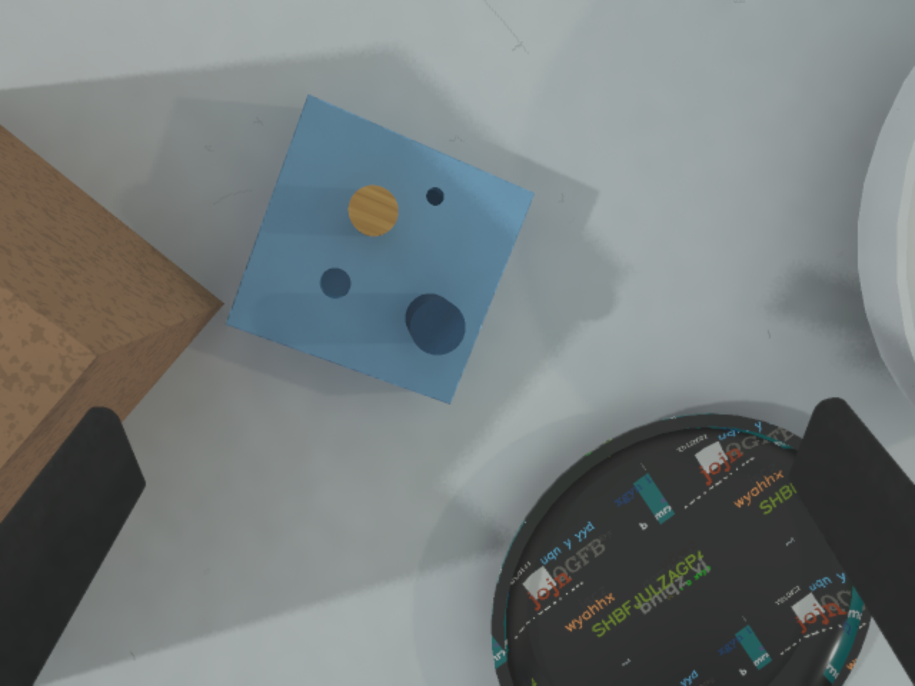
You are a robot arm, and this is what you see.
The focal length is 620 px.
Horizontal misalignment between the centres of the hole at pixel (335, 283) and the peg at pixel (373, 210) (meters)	0.023
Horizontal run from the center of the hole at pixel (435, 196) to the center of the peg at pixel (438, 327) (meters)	0.036
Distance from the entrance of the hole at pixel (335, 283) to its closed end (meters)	0.008
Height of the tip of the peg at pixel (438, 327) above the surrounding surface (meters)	0.022
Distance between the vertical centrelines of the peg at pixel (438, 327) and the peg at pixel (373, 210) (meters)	0.035
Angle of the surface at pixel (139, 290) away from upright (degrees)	0
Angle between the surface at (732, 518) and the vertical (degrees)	90
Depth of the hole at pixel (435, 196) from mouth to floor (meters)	0.010
